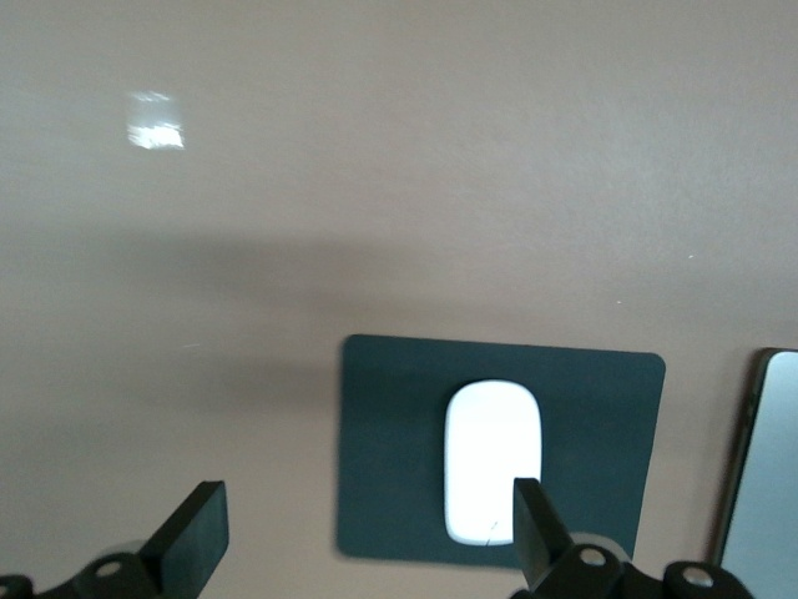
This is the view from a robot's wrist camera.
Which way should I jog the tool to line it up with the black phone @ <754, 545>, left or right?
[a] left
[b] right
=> [b] right
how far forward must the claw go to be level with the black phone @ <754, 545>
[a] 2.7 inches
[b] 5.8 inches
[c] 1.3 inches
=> [b] 5.8 inches
